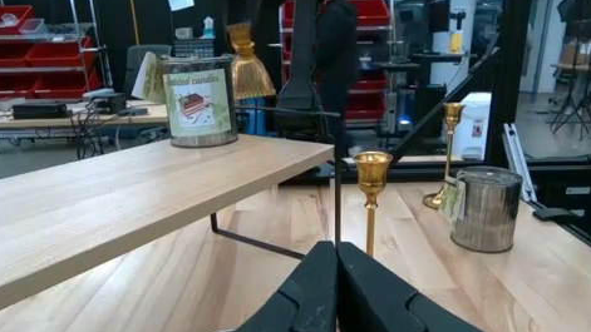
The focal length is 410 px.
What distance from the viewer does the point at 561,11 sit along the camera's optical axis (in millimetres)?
3714

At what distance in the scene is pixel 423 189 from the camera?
2.363 ft

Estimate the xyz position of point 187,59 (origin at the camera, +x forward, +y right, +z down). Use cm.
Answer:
(43.0, -11.2, -11.0)

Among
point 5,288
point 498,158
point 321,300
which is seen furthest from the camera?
point 498,158

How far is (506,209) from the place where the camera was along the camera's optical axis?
0.48 m

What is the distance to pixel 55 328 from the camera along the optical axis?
374 mm

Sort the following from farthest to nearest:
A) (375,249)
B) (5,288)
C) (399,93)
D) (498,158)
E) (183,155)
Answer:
(399,93) > (498,158) > (375,249) > (183,155) > (5,288)

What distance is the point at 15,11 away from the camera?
11.297 ft

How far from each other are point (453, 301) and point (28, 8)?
4.08 m

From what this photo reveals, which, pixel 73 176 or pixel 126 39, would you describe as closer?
pixel 73 176

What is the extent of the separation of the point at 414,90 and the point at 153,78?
3.07 metres

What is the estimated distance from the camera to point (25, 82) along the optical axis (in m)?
3.62

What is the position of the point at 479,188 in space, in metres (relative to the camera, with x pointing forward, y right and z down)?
(0.489, 0.224, 0.028)

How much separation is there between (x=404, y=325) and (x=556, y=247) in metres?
0.55

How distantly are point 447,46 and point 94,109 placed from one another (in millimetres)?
2853

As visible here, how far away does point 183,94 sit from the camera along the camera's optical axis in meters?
0.43

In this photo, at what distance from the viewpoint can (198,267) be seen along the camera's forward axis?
47.9cm

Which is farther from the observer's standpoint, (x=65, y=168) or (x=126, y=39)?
(x=126, y=39)

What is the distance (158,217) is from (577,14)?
14.684ft

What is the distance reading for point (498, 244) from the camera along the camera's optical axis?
0.49 meters

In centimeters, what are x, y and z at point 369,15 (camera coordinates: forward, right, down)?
(315.9, 56.4, -114.0)

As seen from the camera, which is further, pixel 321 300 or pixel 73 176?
pixel 73 176

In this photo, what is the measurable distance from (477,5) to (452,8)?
0.23 meters
